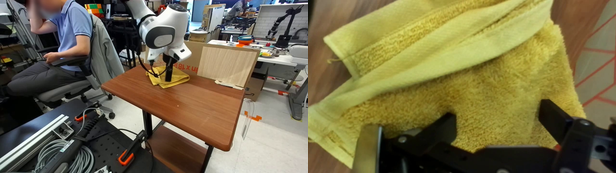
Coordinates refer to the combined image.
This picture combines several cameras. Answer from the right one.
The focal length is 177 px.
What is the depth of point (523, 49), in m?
0.145
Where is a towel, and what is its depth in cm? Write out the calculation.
Location: (486, 81)
Edges: (338, 87), (569, 65)
Size in pixels = √((569 - 338)² + (87 - 65)²) = 232 px
Physical size ≈ 17.9 cm
Distance from the camera = focal length · physical size / size in pixels = 177 · 17.9 / 232 = 13.7 cm
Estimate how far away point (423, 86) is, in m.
0.130
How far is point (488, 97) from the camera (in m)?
0.147
